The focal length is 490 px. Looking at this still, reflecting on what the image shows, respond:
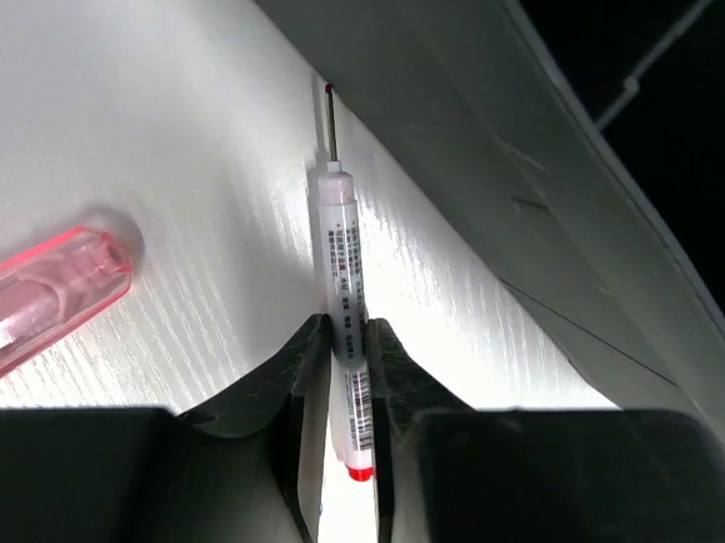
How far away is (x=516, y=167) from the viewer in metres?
0.085

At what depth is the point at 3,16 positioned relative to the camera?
109 mm

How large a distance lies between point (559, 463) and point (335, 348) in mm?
120

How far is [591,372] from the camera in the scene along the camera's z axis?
0.167 meters

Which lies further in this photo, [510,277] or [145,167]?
[510,277]

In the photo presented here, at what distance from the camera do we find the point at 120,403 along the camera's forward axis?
139 millimetres

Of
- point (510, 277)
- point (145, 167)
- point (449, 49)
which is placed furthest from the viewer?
point (510, 277)

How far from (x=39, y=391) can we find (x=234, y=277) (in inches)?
2.36

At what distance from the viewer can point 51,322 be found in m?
0.120

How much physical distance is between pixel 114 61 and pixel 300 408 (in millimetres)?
96

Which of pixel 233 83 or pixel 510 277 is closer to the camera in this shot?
pixel 233 83

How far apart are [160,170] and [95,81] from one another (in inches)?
0.98

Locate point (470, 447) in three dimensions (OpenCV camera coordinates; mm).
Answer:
(7, 12, 32)

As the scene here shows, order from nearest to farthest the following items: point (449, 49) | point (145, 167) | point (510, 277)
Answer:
point (449, 49)
point (145, 167)
point (510, 277)

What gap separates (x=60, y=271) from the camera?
117mm

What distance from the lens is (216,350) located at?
14.4cm

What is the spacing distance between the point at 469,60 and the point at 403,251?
8.9 centimetres

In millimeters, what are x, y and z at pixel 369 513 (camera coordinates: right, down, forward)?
(3, 88, 178)

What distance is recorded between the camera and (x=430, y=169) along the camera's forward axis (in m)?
0.126

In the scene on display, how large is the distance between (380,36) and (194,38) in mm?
60

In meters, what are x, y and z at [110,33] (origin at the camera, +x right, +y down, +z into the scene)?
(-0.060, -0.057, 0.115)

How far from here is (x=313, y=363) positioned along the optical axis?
4.03 inches
